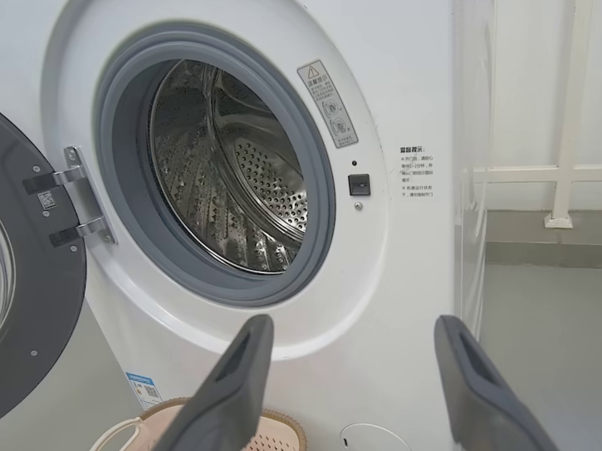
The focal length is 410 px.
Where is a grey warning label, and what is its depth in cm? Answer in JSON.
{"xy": [313, 71], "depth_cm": 36.4}
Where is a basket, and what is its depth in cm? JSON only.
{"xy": [276, 447], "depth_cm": 57.7}
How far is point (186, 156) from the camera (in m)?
0.729
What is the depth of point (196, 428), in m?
0.066
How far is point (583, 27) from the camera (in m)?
0.851
